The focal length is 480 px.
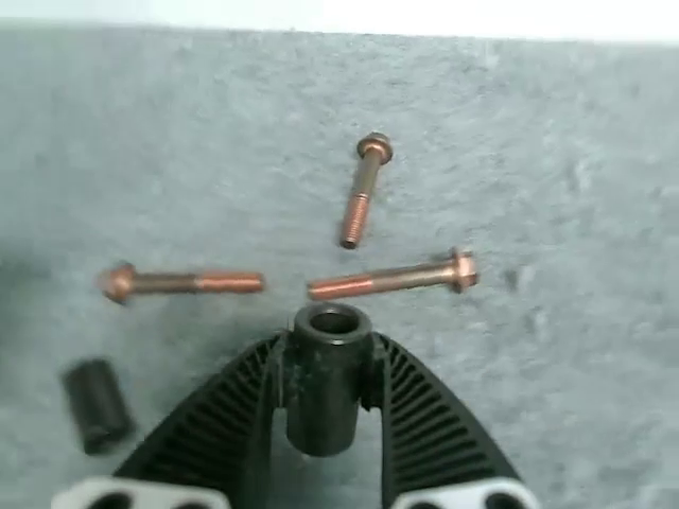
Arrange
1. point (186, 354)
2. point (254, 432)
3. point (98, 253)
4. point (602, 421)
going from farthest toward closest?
point (98, 253) > point (186, 354) > point (602, 421) > point (254, 432)

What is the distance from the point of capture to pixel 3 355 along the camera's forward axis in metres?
0.216

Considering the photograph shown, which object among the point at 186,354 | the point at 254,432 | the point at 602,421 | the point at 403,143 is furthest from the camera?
the point at 403,143

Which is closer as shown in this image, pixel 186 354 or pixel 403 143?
pixel 186 354

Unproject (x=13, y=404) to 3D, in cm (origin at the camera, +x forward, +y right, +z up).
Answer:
(20.0, -14.2, -6.3)

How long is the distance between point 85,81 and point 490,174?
316 millimetres

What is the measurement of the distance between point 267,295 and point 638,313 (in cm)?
16.0

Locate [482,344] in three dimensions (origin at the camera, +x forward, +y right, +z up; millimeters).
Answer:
(197, 53, -37)

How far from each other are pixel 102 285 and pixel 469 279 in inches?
6.92

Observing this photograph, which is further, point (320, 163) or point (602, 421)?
point (320, 163)

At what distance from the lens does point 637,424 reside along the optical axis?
17.0cm

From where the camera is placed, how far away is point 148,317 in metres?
0.221

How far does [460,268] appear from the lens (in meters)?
0.205

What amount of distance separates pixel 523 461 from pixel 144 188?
241 mm

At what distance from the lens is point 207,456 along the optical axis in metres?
0.083

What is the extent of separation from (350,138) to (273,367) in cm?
20.9

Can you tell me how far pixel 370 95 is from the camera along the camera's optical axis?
1.069ft

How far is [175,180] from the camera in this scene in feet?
0.930

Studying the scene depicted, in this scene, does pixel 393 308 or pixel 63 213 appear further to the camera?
pixel 63 213

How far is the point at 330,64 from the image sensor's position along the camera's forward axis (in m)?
0.358

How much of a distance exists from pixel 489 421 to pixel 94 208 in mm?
237

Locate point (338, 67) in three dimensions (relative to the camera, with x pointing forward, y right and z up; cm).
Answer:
(35.3, -1.0, 13.9)

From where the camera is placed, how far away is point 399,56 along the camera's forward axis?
1.173 ft
